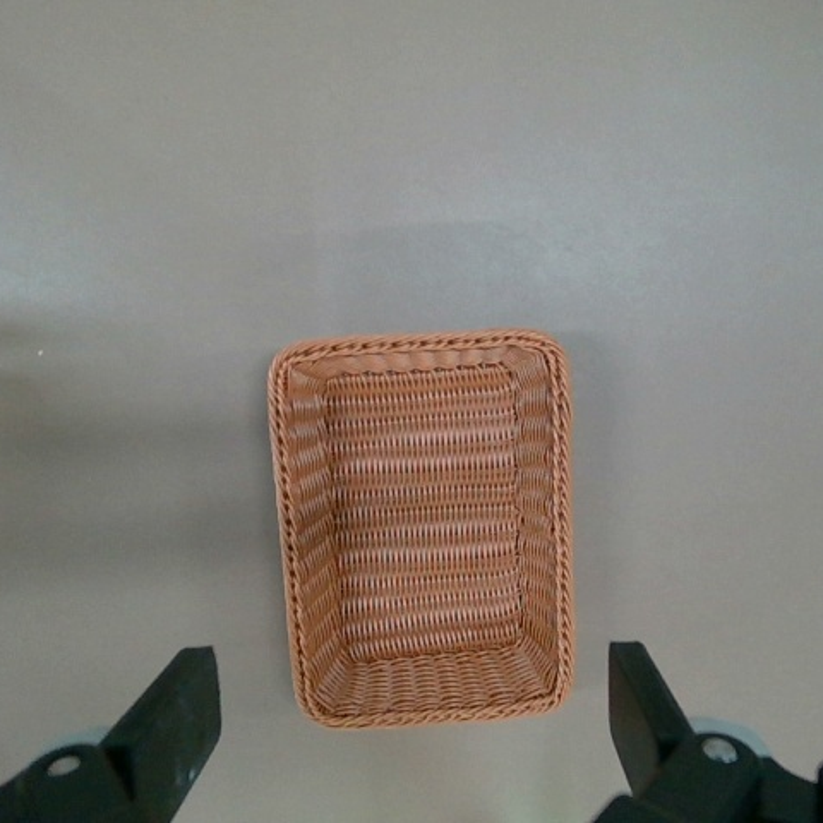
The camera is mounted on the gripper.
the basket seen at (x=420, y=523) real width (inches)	9.5
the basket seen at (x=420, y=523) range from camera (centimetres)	61.2
